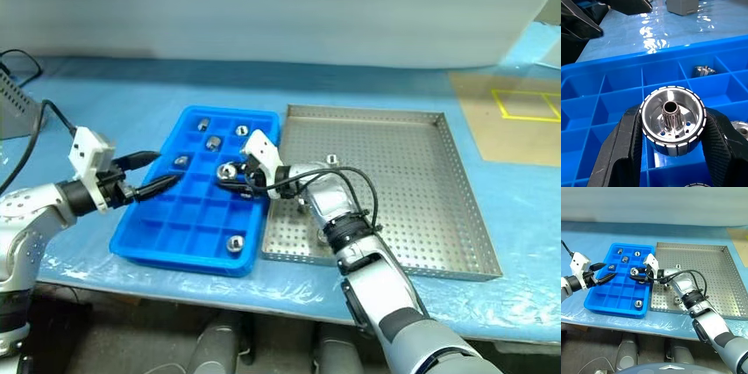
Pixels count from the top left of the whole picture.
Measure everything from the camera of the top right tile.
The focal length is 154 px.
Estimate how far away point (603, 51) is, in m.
0.393
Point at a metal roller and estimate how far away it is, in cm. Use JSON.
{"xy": [672, 120], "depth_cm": 8.1}
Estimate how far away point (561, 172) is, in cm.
14.9
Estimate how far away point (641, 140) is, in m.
0.083
